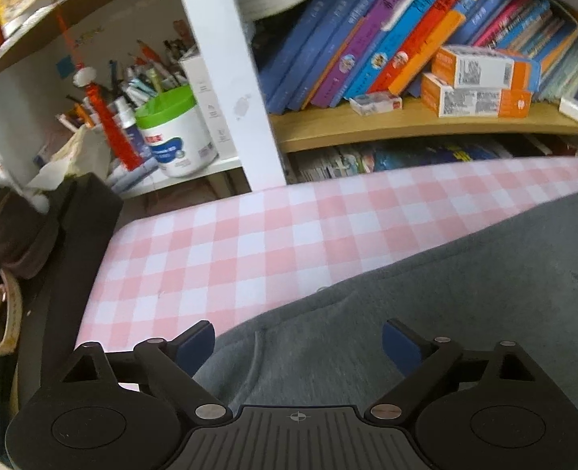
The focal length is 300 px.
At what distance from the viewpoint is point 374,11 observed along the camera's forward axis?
0.254 meters

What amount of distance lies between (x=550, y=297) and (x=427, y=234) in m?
0.124

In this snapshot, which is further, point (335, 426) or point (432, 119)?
point (432, 119)

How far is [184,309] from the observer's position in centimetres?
23.9

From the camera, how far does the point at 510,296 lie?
17.7 centimetres

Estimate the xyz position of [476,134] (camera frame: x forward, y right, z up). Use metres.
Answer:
(0.426, 0.323, 0.181)

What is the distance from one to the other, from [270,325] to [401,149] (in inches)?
12.04

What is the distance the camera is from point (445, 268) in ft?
0.670

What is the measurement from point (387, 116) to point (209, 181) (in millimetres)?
244

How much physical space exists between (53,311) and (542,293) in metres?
0.437

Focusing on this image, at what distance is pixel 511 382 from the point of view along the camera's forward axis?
5.7 centimetres

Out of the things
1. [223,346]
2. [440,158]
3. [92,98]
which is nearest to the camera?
[223,346]

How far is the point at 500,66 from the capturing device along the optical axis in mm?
236

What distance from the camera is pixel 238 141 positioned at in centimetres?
27.9

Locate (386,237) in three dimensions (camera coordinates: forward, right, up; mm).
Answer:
(248, 84, -1)

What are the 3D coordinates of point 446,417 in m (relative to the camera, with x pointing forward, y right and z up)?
(0.050, 0.035, -0.040)

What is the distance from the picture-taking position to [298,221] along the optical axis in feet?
0.923

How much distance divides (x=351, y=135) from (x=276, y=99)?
10.5 centimetres

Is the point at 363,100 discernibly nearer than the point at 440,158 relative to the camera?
Yes

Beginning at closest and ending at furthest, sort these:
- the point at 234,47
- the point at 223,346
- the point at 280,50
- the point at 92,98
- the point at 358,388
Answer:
the point at 358,388 → the point at 223,346 → the point at 234,47 → the point at 92,98 → the point at 280,50

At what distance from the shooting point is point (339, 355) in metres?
0.177

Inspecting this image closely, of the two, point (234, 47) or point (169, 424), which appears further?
point (234, 47)

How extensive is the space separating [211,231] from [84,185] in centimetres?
19.4
